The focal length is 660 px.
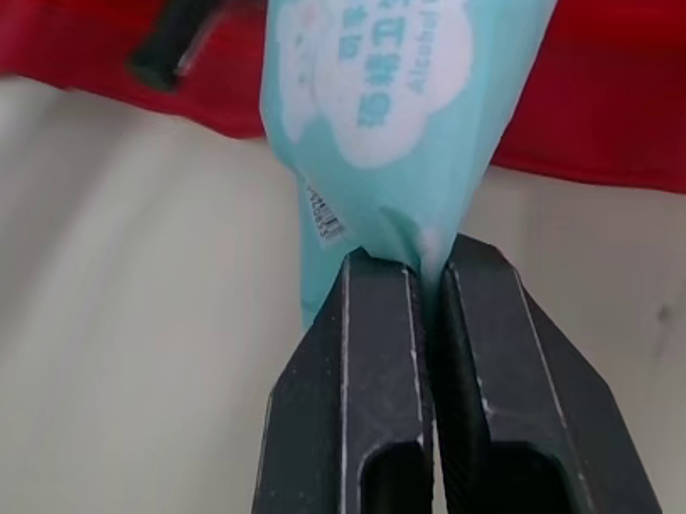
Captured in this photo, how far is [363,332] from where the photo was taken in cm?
7.0

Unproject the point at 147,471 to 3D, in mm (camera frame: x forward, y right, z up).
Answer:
(188, -55, -60)

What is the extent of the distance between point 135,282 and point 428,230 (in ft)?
0.513

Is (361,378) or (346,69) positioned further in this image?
(346,69)

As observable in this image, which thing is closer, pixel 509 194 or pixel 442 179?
pixel 442 179

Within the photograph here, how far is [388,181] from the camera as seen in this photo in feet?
0.271

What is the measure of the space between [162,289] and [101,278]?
1.08 inches

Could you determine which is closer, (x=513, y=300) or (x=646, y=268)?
(x=513, y=300)

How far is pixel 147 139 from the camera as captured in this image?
0.240 m

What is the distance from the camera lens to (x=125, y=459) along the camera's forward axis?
192mm

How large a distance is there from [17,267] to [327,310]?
205mm

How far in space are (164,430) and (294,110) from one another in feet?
0.414

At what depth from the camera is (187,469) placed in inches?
7.18

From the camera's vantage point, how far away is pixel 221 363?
190 millimetres

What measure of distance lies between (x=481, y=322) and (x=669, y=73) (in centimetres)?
12.2

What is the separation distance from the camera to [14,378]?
22.3cm

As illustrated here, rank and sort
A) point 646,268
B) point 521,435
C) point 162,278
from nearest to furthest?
point 521,435
point 646,268
point 162,278

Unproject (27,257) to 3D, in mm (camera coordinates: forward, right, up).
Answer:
(243, -117, 0)

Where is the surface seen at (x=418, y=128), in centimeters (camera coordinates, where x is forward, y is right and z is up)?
(8.2, 1.0, 1.6)

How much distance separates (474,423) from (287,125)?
54 millimetres

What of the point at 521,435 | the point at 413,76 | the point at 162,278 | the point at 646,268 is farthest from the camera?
the point at 162,278

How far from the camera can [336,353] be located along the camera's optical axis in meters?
0.069

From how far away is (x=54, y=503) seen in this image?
19.7cm
